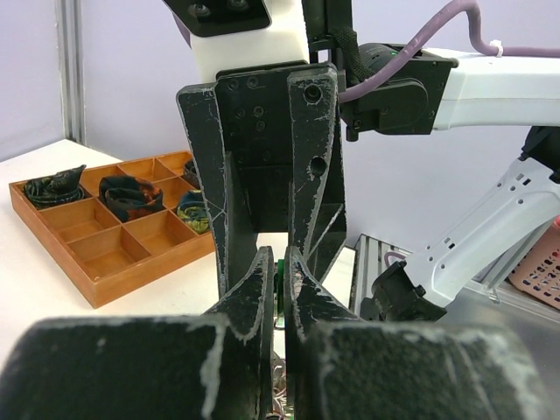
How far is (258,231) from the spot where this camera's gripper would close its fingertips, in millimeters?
68

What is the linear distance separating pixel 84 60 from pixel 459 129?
794 millimetres

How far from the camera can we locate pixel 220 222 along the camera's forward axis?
16.8 cm

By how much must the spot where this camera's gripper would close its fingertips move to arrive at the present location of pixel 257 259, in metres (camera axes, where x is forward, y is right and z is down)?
(-0.024, -0.008, -0.001)

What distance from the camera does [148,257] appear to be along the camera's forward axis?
48.2 cm

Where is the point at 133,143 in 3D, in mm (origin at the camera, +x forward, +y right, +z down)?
(813, -364, -159)

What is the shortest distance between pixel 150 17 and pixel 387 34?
0.45 meters

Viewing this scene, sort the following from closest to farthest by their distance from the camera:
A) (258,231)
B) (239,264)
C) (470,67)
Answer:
1. (239,264)
2. (258,231)
3. (470,67)

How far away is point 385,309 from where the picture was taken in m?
0.44

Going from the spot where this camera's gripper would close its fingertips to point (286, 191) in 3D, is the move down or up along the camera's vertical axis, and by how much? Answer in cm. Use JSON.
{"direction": "up", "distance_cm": 3.0}

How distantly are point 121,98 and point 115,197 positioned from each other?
1.065ft

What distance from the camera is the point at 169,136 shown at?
78.4 centimetres

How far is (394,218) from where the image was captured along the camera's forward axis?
748mm

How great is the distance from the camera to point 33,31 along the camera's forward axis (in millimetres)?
645

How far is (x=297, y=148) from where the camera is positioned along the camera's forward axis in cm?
16.0

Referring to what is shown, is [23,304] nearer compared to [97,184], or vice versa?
[23,304]

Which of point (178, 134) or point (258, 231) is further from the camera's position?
point (178, 134)

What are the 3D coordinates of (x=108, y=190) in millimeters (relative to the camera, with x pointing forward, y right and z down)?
(553, -287, -31)

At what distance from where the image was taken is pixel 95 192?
59.2 centimetres

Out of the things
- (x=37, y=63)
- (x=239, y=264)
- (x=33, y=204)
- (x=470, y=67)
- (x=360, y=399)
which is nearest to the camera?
(x=360, y=399)

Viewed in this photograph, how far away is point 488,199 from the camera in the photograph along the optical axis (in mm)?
390

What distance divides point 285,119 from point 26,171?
0.68 metres

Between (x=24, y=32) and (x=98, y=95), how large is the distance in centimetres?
17.2

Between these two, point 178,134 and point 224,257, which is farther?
point 178,134

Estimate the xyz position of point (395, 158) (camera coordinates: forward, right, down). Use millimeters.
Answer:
(684, 220, -101)

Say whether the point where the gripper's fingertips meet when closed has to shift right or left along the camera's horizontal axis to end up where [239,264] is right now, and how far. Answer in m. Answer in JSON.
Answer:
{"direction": "left", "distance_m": 0.022}

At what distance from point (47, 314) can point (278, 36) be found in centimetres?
45.2
